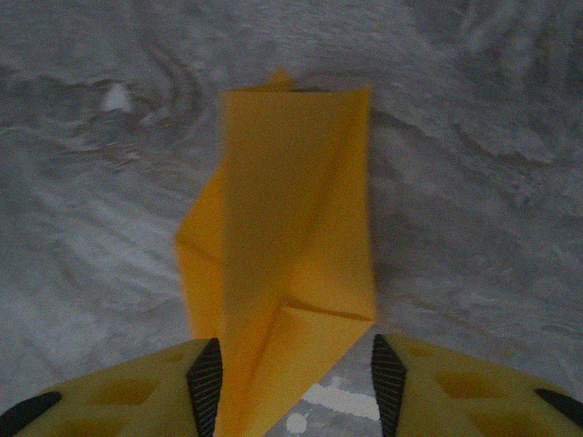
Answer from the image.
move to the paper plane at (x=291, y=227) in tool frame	0.0 in to the left, 0.1 in up, 2.7 in forward
